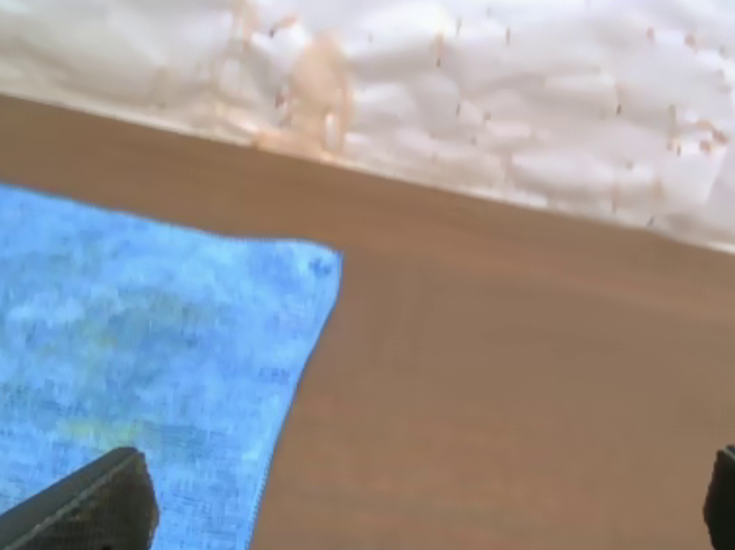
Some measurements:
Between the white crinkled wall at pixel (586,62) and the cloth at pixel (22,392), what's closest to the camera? The cloth.
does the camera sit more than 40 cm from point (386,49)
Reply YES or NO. YES.
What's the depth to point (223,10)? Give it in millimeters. Approximately 572 mm.
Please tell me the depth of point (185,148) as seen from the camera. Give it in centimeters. Approximately 60.1 cm.
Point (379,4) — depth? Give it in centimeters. Approximately 55.1 cm.
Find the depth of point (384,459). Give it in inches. Approximately 12.6 in.
